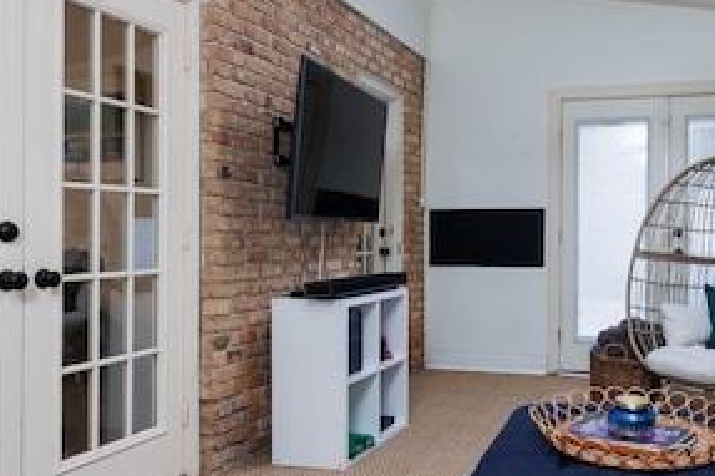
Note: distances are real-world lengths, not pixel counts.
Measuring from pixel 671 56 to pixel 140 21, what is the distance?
11.7ft

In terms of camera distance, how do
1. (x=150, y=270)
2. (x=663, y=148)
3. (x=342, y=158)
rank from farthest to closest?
1. (x=663, y=148)
2. (x=342, y=158)
3. (x=150, y=270)

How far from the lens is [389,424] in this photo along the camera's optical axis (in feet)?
12.5

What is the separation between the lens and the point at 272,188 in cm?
365

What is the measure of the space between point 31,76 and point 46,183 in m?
0.34

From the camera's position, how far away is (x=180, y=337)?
3.16m

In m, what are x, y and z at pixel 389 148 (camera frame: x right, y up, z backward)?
(0.26, 0.64, -5.21)

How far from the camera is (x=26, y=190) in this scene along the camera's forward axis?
99.7 inches

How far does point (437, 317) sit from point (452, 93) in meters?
1.72

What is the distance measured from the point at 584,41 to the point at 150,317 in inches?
143

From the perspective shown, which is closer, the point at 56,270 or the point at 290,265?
the point at 56,270

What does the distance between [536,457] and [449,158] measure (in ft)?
12.6

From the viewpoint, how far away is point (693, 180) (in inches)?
185

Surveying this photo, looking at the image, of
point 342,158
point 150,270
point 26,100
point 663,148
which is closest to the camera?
point 26,100

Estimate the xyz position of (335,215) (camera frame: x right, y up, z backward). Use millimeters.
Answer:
(-86, 108, -3644)

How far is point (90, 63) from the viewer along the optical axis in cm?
278

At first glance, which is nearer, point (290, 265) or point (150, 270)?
point (150, 270)

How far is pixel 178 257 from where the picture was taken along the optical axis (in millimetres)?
3163

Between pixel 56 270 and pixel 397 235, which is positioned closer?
pixel 56 270

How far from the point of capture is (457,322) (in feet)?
18.0

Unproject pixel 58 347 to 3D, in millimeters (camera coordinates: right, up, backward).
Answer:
(-965, -368, -2641)

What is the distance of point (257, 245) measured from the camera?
11.6 feet

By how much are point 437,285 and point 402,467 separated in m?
2.46
